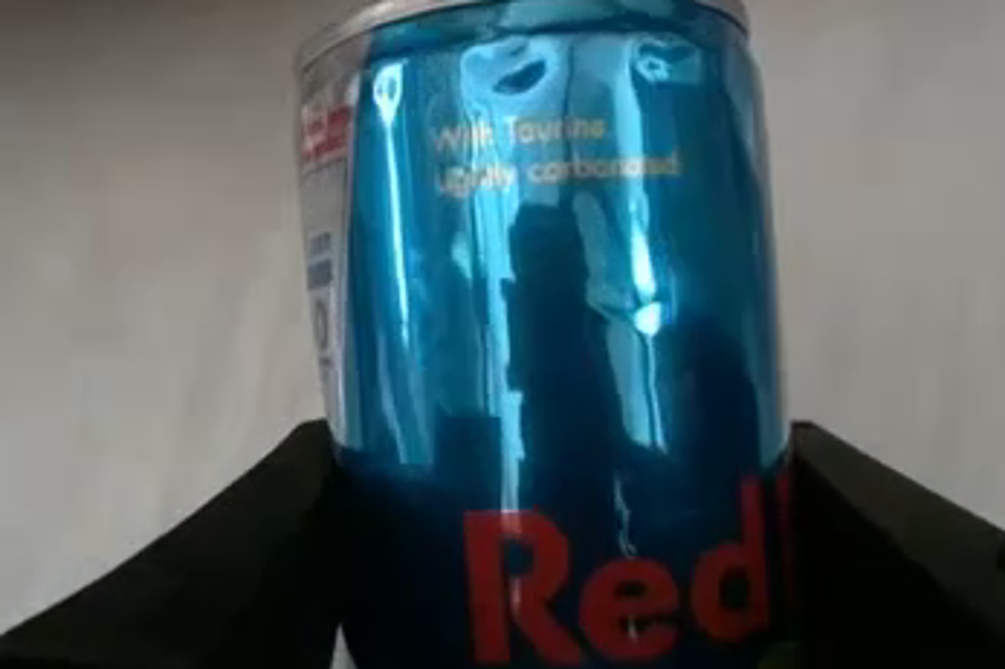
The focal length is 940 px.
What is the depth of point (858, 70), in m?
0.168
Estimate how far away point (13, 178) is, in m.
0.176
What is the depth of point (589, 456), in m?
0.080
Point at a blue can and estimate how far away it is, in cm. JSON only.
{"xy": [540, 236], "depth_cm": 8.1}
